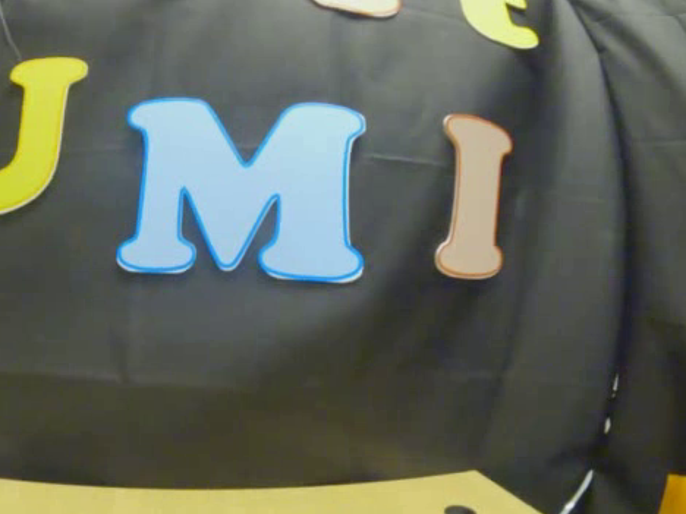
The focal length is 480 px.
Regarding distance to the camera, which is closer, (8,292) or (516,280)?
(8,292)

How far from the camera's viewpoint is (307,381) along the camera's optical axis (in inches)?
28.32

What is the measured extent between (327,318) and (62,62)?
67.3 centimetres

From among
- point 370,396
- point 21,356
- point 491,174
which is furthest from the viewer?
point 491,174

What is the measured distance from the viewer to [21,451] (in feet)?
1.78

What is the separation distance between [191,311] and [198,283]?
50 mm

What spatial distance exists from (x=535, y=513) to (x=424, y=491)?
0.23 m

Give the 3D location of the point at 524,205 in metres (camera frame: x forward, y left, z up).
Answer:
(0.916, -0.376, 0.131)

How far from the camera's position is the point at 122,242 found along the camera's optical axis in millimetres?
661

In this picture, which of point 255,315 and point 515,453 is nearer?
point 255,315

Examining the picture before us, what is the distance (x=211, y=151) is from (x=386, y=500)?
2.365 feet

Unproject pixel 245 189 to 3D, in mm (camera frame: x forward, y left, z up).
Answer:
(731, 149, 124)

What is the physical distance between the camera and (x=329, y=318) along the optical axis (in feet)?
2.46

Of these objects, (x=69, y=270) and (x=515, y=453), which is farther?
(x=515, y=453)

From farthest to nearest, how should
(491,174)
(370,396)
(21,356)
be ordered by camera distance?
(491,174)
(370,396)
(21,356)

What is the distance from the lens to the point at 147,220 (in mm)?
676

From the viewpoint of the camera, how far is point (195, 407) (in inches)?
25.74

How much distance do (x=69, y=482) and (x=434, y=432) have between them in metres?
0.64

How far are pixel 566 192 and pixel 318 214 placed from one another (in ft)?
1.94

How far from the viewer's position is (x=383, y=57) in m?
0.83

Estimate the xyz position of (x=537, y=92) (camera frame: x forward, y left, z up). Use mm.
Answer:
(967, -471, 441)

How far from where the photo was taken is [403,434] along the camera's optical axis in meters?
0.77

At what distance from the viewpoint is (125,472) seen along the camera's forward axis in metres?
0.60
